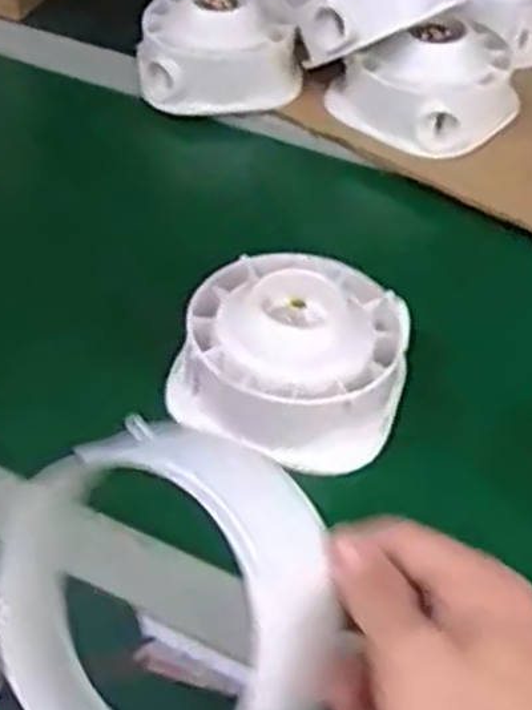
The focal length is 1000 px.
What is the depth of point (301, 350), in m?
0.590
